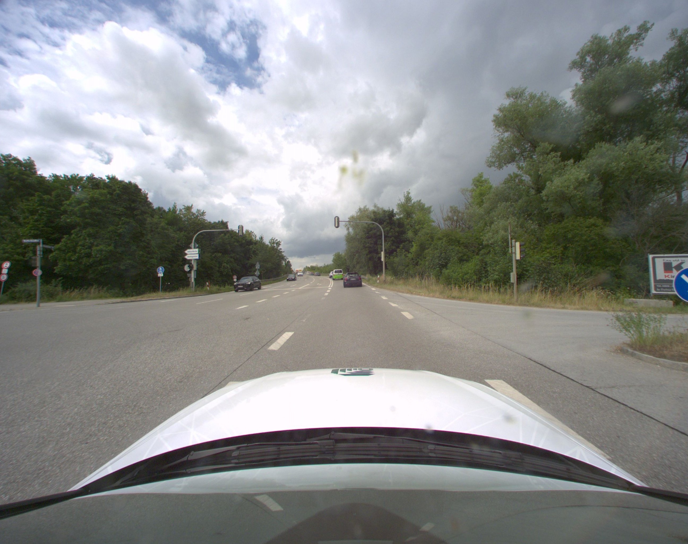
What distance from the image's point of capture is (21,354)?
5.26 m

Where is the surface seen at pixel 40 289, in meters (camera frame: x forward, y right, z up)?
(16.33, -19.56, -1.19)

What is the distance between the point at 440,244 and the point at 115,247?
29.8 m

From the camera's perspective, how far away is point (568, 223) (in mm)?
14765

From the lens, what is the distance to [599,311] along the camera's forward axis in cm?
1040

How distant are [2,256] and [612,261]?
44.8 metres

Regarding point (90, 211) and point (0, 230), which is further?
point (0, 230)

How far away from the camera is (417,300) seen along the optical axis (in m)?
13.0

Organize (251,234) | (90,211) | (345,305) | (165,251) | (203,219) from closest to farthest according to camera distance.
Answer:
(345,305) < (90,211) < (165,251) < (203,219) < (251,234)

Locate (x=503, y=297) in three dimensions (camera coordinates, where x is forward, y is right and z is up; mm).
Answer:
(12924, 7758, -1325)

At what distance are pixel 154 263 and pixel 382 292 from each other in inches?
898

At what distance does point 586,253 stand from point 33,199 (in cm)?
5135

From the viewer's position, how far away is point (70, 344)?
19.3ft

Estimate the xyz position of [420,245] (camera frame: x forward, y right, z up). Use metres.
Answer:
(30.23, 8.45, 2.93)

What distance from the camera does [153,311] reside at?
11.4m

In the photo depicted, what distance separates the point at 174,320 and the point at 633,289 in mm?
21604

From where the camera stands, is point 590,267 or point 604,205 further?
point 604,205

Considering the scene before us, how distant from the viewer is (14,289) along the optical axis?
19.6 m

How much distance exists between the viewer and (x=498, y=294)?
44.4 ft

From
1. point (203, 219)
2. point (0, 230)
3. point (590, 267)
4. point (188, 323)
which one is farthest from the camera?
point (203, 219)

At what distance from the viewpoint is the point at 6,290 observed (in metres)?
22.5

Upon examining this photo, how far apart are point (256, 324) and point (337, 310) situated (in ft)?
10.9
